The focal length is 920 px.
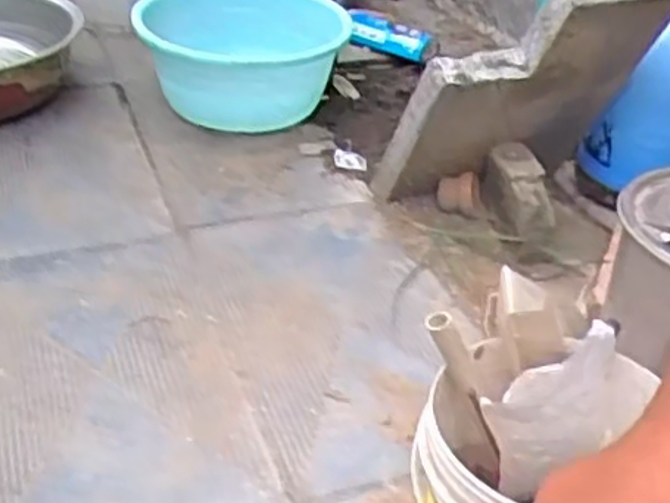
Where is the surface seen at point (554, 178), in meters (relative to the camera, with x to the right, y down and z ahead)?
(0.338, -0.112, 1.426)

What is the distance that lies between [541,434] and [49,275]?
0.64m

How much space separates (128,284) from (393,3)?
1.03 meters

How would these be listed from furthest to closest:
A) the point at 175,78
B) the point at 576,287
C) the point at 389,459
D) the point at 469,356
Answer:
the point at 175,78 > the point at 576,287 > the point at 389,459 > the point at 469,356

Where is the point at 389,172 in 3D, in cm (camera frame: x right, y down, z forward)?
(7.5, -10.8, 127.0)

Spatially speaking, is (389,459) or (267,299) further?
(267,299)

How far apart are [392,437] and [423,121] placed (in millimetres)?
413

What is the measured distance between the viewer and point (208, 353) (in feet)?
3.34

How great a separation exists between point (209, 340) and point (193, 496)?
223mm

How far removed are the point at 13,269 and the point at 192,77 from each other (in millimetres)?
374

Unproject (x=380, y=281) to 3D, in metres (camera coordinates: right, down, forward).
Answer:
(0.059, 0.039, 1.183)

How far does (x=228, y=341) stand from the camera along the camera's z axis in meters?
1.04

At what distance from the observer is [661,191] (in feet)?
3.05

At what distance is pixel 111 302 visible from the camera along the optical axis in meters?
1.06

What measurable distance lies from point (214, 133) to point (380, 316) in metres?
0.44

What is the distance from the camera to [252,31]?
146.4 centimetres

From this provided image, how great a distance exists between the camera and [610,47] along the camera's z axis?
1131 millimetres

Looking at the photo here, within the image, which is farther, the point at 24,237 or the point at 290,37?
the point at 290,37

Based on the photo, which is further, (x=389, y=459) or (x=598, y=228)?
(x=598, y=228)

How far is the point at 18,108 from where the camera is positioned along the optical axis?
129.1 centimetres

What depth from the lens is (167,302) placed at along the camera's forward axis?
108.2 cm

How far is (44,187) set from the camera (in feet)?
4.00

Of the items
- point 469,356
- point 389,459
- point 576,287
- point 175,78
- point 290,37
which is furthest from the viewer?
point 290,37
